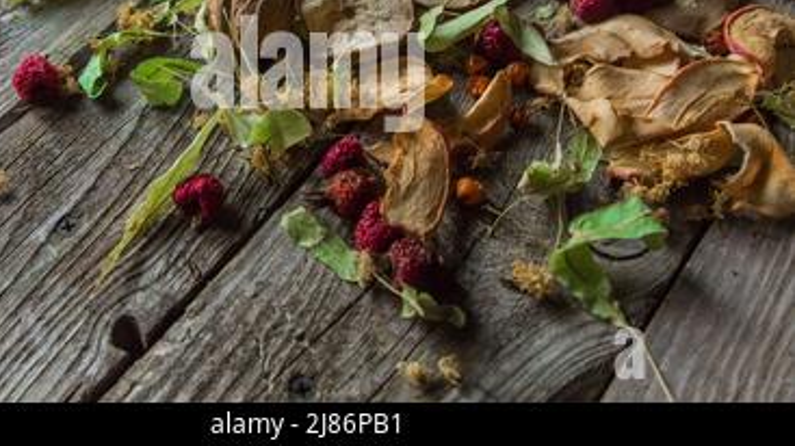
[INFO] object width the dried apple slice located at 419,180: 0.025 m
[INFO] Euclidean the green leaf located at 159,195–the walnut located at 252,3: 0.097 m
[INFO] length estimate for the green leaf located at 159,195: 0.078 m
